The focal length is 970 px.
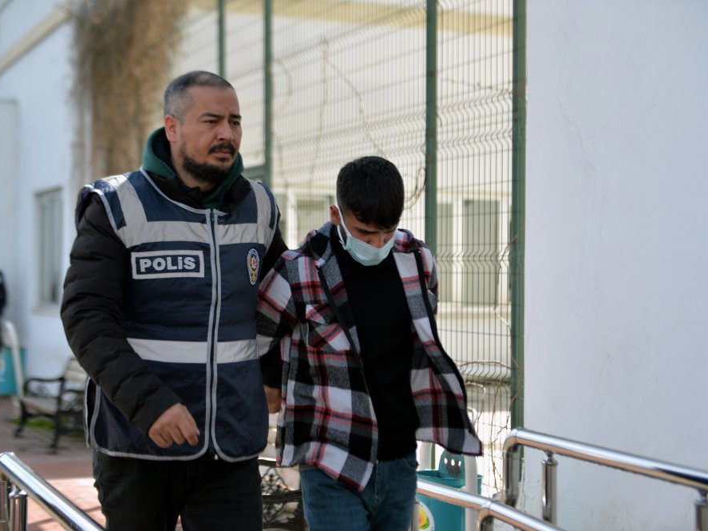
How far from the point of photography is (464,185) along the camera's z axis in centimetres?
541

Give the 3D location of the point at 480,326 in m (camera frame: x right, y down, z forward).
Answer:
(0.68, 0.33, 5.22)

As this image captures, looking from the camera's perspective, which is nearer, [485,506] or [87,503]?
[485,506]

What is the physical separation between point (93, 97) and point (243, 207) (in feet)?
30.6

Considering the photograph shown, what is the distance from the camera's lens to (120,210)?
2440mm

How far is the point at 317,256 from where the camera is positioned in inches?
99.5

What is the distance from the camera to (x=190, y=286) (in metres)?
2.46

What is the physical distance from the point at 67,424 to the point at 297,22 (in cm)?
456

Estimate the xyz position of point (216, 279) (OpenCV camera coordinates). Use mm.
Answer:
(-352, 37, 2493)

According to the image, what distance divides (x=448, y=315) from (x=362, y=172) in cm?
309

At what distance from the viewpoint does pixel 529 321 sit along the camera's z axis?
189 inches

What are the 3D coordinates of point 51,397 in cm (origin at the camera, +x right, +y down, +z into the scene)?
(-291, 127, 935)

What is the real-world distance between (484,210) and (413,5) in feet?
4.89

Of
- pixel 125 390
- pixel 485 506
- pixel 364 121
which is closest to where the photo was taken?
pixel 125 390

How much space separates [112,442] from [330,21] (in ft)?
16.5

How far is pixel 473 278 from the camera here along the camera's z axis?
17.3ft

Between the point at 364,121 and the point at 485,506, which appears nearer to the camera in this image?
the point at 485,506

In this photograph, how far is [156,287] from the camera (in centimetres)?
244

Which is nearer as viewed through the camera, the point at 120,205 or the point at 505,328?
the point at 120,205

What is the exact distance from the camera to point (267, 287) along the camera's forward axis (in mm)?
2580

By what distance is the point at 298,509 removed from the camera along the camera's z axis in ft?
13.4

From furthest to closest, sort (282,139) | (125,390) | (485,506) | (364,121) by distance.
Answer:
(282,139), (364,121), (485,506), (125,390)

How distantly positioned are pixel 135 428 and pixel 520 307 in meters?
2.91
